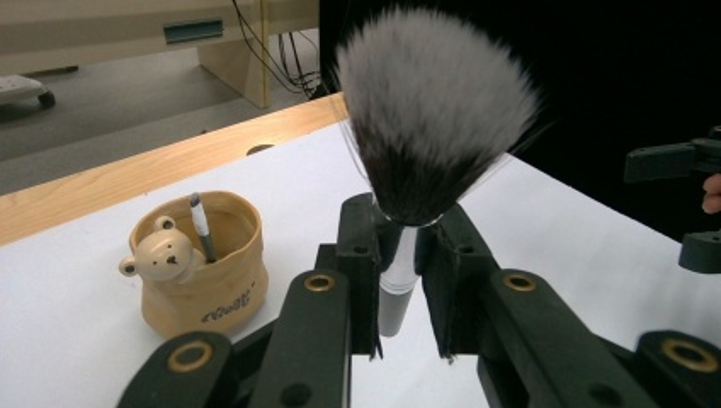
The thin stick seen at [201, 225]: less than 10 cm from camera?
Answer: No
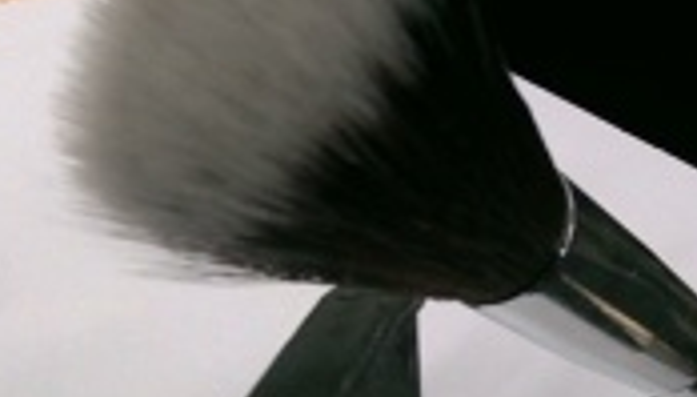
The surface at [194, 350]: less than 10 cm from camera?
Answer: No
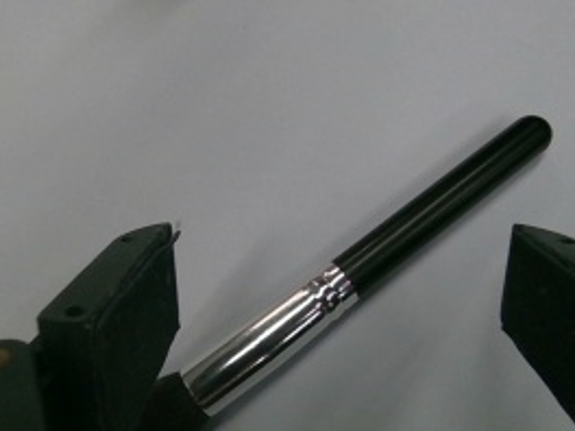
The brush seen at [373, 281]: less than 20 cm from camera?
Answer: Yes
